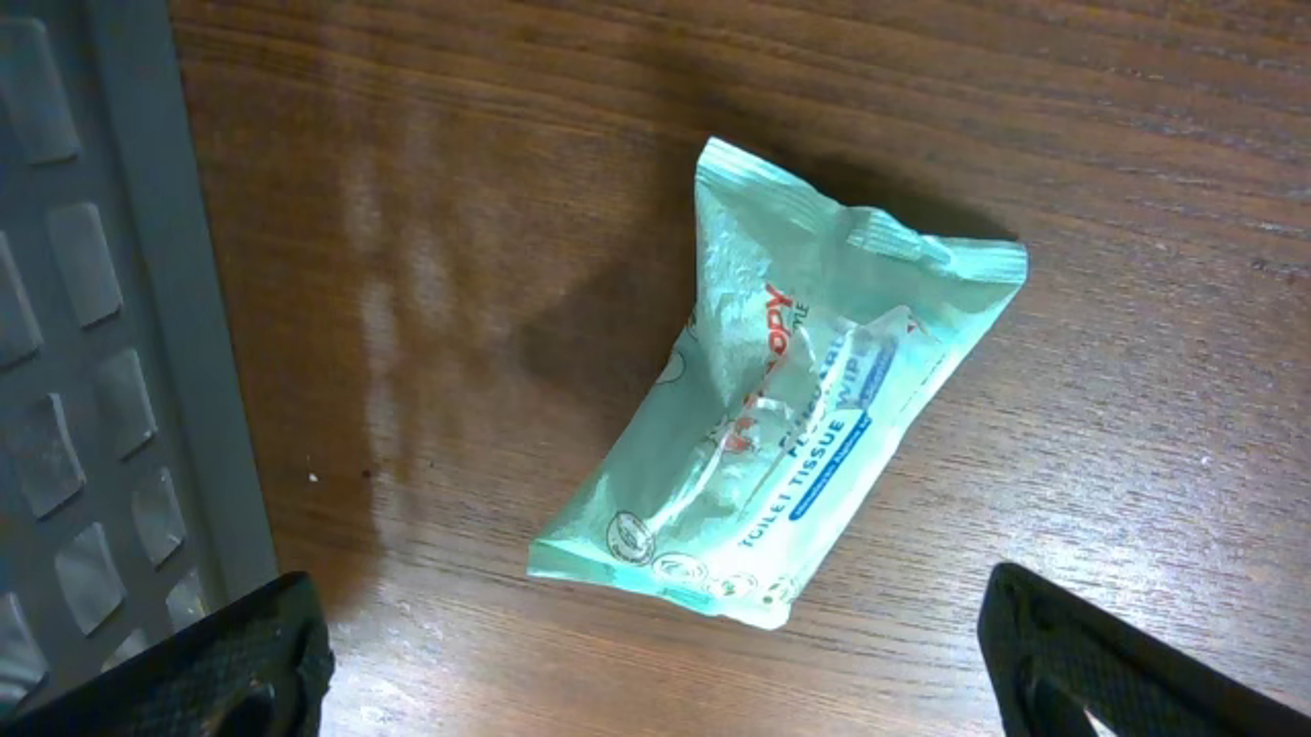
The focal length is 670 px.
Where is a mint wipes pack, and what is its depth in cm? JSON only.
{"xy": [849, 306], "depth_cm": 14.5}
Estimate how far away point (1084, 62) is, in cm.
14.6
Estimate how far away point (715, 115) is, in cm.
16.3
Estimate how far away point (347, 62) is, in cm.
17.3
